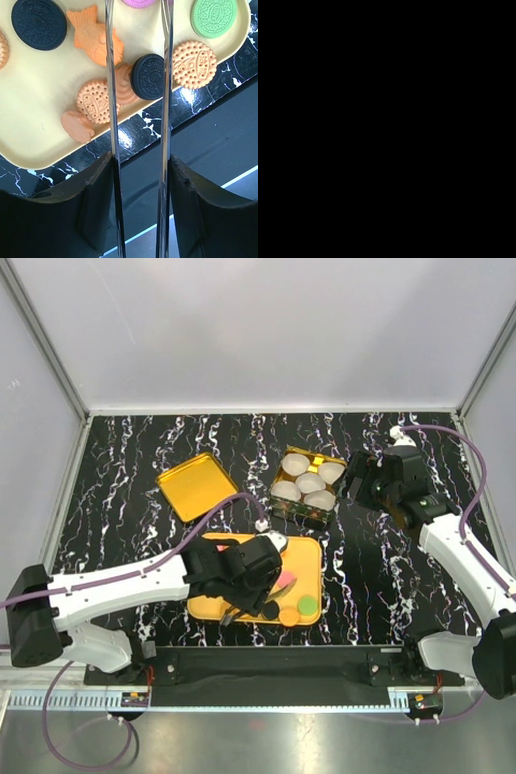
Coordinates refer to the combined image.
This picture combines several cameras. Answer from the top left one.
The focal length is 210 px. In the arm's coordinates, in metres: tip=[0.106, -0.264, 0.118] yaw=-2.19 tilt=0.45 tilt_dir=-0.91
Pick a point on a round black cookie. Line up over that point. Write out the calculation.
Round black cookie: pixel (149, 77)
Going straight down, the gripper lands at: (131, 111)
Gap right in the picture ≈ 0.017 m
Gap up in the picture ≈ 0.042 m
Picture right, in the arm's axes = (cos(yaw), sin(yaw)) = (cos(-2.19), sin(-2.19)) = (-0.580, -0.814)
Picture up, in the arm's axes = (-sin(yaw), cos(yaw)) = (0.814, -0.580)
Move = gap right × picture right + gap up × picture up = 0.017 × (-0.580, -0.814) + 0.042 × (0.814, -0.580) = (0.024, -0.038) m
Target = tip + move = (0.106, -0.264) + (0.024, -0.038) = (0.130, -0.302) m
Length of the move = √(0.024² + (-0.038)²) = 0.045 m
Lined up to begin with (within 0.02 m)? 0.045 ≥ 0.02, so no
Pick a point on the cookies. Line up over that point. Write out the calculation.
Cookies: pixel (38, 24)
Going straight down, the gripper lands at: (131, 111)
Gap right in the picture ≈ -0.082 m
Gap up in the picture ≈ 0.088 m
Picture right, in the arm's axes = (cos(yaw), sin(yaw)) = (cos(-2.19), sin(-2.19)) = (-0.580, -0.814)
Picture up, in the arm's axes = (-sin(yaw), cos(yaw)) = (0.814, -0.580)
Move = gap right × picture right + gap up × picture up = -0.082 × (-0.580, -0.814) + 0.088 × (0.814, -0.580) = (0.119, 0.016) m
Target = tip + move = (0.106, -0.264) + (0.119, 0.016) = (0.225, -0.248) m
Length of the move = √(0.119² + 0.016²) = 0.120 m
Lined up to begin with (within 0.02 m)? 0.120 ≥ 0.02, so no
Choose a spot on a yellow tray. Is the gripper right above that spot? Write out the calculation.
Yellow tray: pixel (36, 123)
Going straight down, the gripper lands at: (131, 111)
Gap right in the picture ≈ -0.108 m
Gap up in the picture ≈ -0.016 m
Picture right, in the arm's axes = (cos(yaw), sin(yaw)) = (cos(-2.19), sin(-2.19)) = (-0.580, -0.814)
Picture up, in the arm's axes = (-sin(yaw), cos(yaw)) = (0.814, -0.580)
Move = gap right × picture right + gap up × picture up = -0.108 × (-0.580, -0.814) + (-0.016) × (0.814, -0.580) = (0.050, 0.097) m
Target = tip + move = (0.106, -0.264) + (0.050, 0.097) = (0.156, -0.167) m
Length of the move = √(0.050² + 0.097²) = 0.109 m
Lined up (within 0.02 m)? 0.109 ≥ 0.02, so no
